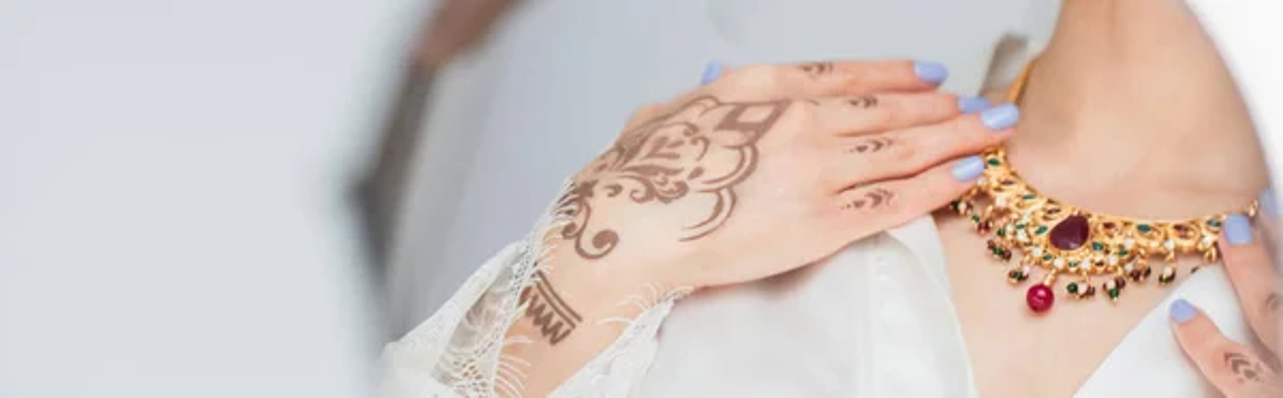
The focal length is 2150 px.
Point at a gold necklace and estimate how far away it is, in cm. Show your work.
Pixel: (1074, 234)
Edges: (950, 204), (1213, 262)
Size in pixels = √((1213 − 950)² + (262 − 204)²) = 269 px
Actual size ≈ 10.5 cm
Depth = focal length × actual size / size in pixels = 2150 × 10.5 / 269 = 83.9 cm
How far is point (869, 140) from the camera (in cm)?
87.8
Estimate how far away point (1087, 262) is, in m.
0.829
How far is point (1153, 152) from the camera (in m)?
0.833
